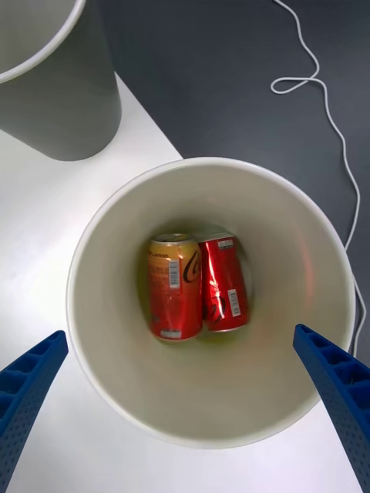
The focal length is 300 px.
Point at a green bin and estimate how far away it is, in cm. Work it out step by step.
Pixel: (100, 370)
Edges: (141, 427), (277, 175)
Apparent span = √((277 - 141)² + (427 - 175)²) = 286 px
Real span ≈ 21.3 cm
Depth = focal length × real span / apparent span = 300 × 21.3 / 286 = 22.3 cm
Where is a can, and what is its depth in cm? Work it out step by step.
Pixel: (174, 290)
Edges: (173, 234), (176, 340)
Apparent span = √((176 - 173)² + (340 - 234)²) = 106 px
Real span ≈ 12.0 cm
Depth = focal length × real span / apparent span = 300 × 12.0 / 106 = 34.0 cm
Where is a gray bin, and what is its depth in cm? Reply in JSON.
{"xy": [65, 115], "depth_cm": 32.0}
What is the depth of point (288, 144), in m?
0.476
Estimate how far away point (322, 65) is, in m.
0.493
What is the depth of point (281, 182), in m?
0.238
